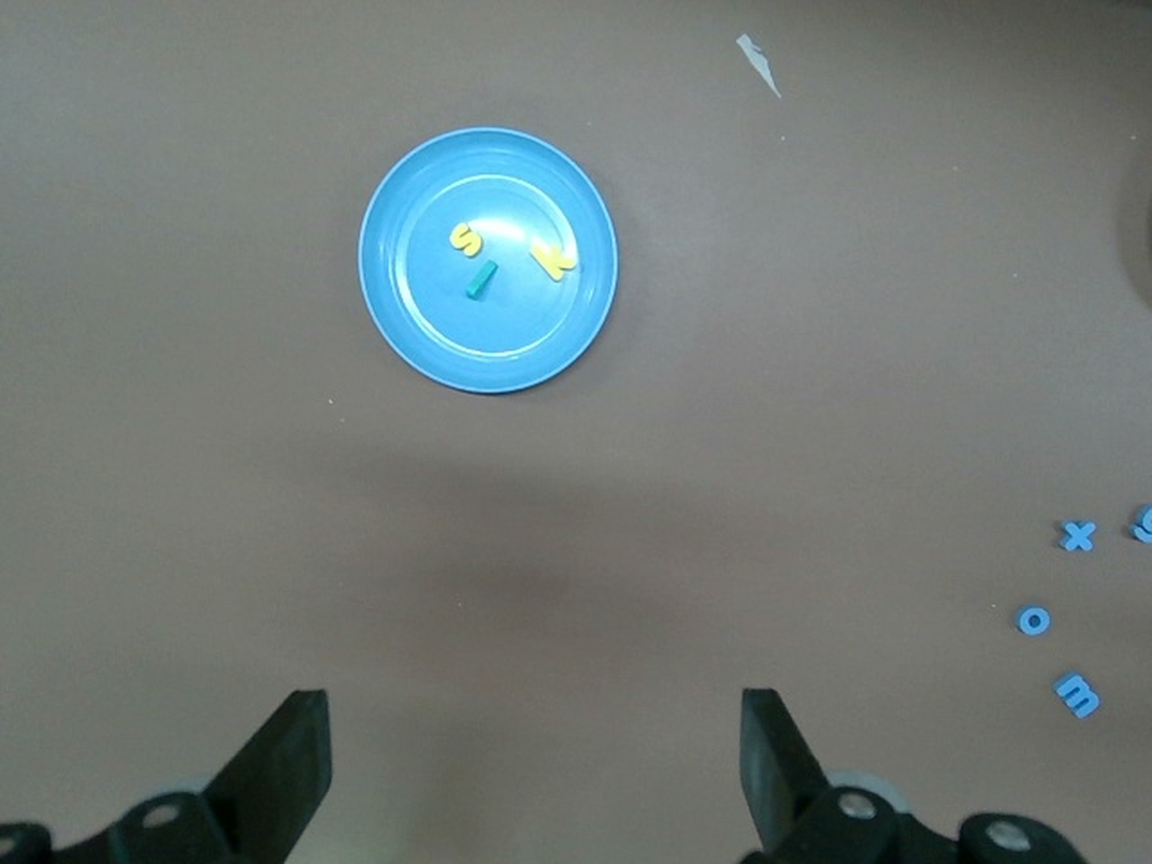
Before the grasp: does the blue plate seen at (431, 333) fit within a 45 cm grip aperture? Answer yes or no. yes
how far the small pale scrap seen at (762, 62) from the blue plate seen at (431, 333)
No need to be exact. 33 cm
